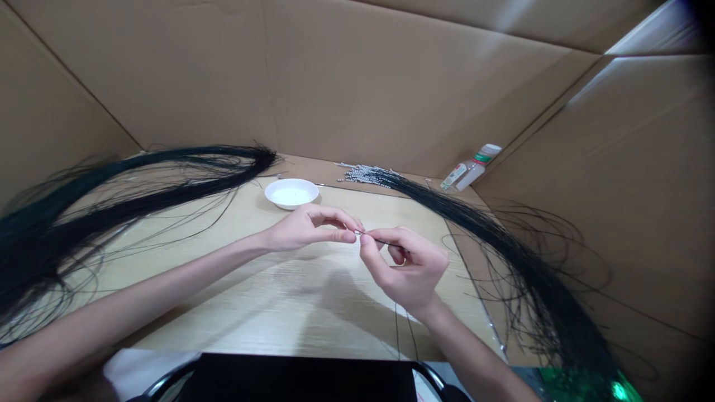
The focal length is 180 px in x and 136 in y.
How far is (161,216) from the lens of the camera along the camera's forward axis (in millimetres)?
350

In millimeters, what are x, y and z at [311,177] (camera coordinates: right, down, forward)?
(-116, -91, 529)

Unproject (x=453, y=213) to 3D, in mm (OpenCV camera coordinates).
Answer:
(293, 51, 498)

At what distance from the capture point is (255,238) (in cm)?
20.9

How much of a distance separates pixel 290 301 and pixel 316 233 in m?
0.17

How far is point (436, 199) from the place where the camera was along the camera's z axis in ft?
1.78

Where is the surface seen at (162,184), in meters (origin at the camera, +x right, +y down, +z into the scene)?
(-0.433, -0.048, 0.404)

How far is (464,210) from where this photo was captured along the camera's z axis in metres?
0.52

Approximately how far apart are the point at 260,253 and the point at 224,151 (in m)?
0.51

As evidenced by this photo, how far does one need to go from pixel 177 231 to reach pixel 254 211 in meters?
0.14

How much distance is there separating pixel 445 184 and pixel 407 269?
0.52m

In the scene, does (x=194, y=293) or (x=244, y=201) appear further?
(x=244, y=201)

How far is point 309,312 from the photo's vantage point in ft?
0.85

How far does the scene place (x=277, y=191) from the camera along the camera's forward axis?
0.39 m

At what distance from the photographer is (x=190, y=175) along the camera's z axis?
0.44 meters

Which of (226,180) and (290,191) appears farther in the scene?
(226,180)

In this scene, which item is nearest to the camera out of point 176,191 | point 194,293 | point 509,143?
point 194,293

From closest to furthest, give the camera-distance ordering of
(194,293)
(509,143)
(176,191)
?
(194,293)
(176,191)
(509,143)

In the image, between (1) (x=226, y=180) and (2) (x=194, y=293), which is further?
(1) (x=226, y=180)

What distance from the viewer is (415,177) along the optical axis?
653 millimetres

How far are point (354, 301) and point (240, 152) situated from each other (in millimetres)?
600

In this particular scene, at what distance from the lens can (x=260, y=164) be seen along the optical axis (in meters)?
0.52

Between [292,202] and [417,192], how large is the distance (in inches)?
15.02
